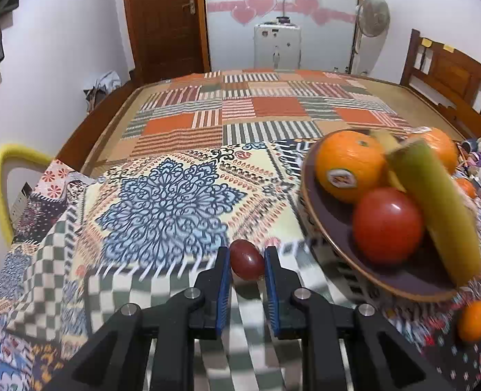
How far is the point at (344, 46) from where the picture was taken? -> 154.7 cm or so.
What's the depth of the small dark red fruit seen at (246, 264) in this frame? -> I'd say 11.7 cm.
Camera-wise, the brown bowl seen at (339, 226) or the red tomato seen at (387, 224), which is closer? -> Should be the red tomato.
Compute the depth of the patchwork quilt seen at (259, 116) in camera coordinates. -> 65.6 cm from the camera.
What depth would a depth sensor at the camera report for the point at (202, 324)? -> Somewhere near 6.5 cm.
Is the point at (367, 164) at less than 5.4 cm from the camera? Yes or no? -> No
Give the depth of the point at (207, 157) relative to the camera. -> Estimated at 22.3 cm.
